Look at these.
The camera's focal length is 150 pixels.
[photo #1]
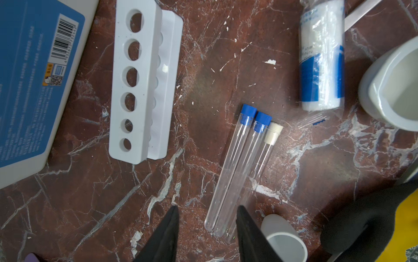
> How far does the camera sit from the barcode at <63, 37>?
155mm
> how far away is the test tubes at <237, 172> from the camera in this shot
186mm
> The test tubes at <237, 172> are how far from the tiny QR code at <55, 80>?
239mm
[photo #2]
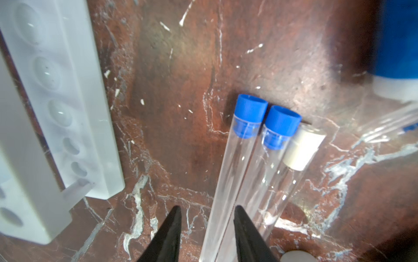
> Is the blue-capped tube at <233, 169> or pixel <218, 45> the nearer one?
pixel <218, 45>
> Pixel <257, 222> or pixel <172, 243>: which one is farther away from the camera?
pixel <257, 222>
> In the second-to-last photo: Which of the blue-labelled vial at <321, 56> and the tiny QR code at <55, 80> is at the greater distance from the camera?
the tiny QR code
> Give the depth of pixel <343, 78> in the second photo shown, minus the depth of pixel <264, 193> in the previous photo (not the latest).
-112mm
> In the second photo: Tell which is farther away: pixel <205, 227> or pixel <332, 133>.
pixel <205, 227>
